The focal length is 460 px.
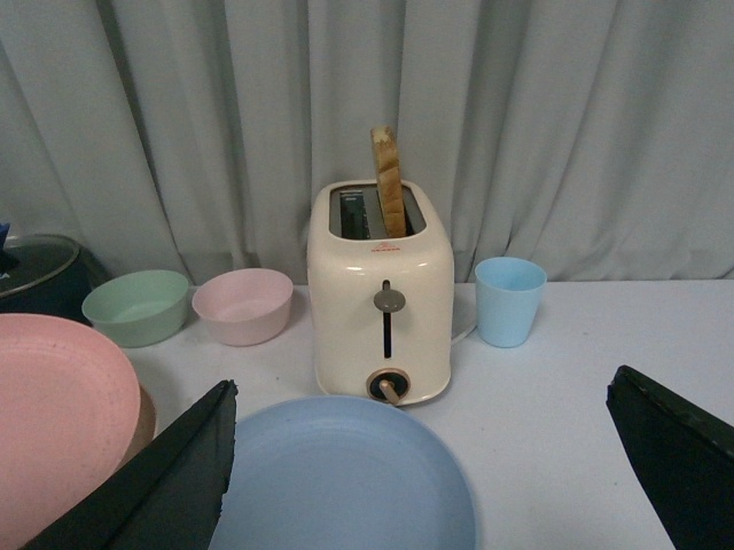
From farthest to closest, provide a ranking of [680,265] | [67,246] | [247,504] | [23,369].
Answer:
[680,265] > [67,246] > [23,369] > [247,504]

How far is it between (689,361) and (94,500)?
588 millimetres

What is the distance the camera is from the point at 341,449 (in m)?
0.391

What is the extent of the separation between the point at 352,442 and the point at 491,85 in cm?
39.3

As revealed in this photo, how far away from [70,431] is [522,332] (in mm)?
447

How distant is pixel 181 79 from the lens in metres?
0.466

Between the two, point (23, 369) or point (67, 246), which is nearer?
point (23, 369)

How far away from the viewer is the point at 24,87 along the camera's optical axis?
0.471 metres

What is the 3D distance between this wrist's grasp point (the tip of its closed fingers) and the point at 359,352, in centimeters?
29.7

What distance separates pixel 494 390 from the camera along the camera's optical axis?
1.519 feet

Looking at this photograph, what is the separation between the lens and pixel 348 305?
0.375m

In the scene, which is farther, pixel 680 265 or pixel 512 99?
pixel 680 265

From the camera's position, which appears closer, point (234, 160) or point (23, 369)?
point (23, 369)

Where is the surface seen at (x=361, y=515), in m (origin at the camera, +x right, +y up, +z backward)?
(-0.004, -0.176, -0.340)

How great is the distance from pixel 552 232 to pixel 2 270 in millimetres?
651

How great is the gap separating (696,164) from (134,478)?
2.125 feet

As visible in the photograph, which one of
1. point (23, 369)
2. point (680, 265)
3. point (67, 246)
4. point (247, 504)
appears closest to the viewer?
point (247, 504)

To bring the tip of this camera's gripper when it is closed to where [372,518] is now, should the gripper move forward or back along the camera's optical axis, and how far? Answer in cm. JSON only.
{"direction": "forward", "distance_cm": 23.7}

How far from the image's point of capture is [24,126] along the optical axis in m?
0.508

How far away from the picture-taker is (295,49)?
460 mm

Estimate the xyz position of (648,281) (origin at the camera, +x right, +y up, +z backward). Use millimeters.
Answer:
(397, -1, -640)

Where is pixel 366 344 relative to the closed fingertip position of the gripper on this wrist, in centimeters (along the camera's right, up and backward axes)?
(-0.9, -3.2, -29.0)

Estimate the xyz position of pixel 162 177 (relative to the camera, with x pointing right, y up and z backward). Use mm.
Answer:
(-244, 124, -541)

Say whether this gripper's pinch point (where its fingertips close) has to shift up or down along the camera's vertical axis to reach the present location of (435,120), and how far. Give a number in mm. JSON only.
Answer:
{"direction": "up", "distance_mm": 194}

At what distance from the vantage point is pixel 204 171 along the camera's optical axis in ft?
1.750

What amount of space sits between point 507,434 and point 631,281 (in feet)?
1.187

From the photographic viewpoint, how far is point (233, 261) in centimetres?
59.9
